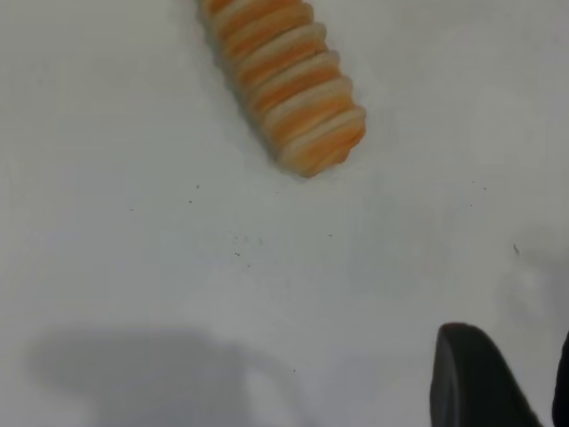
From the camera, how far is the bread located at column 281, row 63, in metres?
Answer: 0.379 metres
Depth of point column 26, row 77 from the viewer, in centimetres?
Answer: 38.7 centimetres
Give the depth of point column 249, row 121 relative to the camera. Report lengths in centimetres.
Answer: 40.9 centimetres
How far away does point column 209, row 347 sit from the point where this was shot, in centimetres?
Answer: 37.9 centimetres
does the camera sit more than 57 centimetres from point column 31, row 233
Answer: no
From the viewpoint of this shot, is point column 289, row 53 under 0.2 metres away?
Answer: no
